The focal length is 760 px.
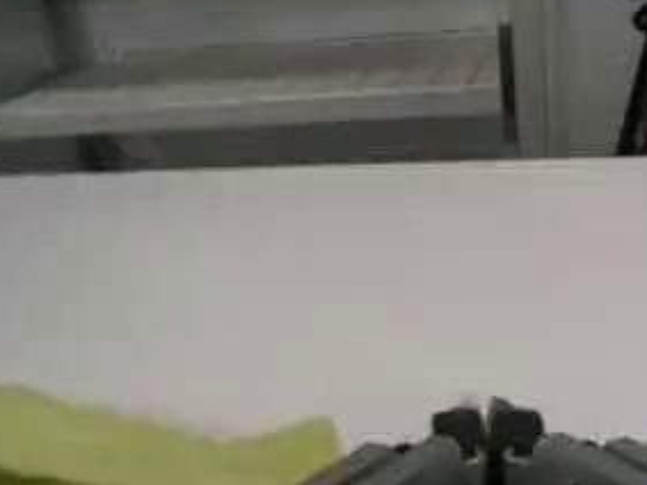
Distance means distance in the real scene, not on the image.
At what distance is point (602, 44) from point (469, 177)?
99.5 cm

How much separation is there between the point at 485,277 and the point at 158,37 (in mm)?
1300

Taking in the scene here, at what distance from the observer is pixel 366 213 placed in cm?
54.3

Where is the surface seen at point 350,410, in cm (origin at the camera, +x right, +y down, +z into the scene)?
(1.3, 7.6, 34.4)

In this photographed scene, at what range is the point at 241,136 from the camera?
1.59 metres

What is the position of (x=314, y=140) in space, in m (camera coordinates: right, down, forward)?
(-0.011, -0.200, 1.529)

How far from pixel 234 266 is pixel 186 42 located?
116.2 centimetres

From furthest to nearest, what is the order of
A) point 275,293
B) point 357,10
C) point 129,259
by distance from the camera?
point 357,10 → point 129,259 → point 275,293

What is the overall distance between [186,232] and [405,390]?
27.0cm

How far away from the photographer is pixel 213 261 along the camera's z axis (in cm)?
51.5

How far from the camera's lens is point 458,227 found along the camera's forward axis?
49.6cm

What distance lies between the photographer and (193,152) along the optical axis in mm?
1644

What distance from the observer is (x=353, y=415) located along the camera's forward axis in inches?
13.38

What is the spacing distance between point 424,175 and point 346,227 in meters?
0.10

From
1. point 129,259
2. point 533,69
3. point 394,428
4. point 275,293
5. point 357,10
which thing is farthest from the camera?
point 357,10

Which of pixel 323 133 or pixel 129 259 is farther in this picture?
pixel 323 133

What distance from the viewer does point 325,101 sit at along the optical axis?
110.5 cm

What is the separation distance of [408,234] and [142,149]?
127.1cm

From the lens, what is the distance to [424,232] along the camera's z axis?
0.50m

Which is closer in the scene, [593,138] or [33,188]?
[33,188]

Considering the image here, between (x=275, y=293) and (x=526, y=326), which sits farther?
(x=275, y=293)

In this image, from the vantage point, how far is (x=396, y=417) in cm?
33.2

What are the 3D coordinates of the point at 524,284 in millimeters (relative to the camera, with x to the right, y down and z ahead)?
(113, 24, 414)
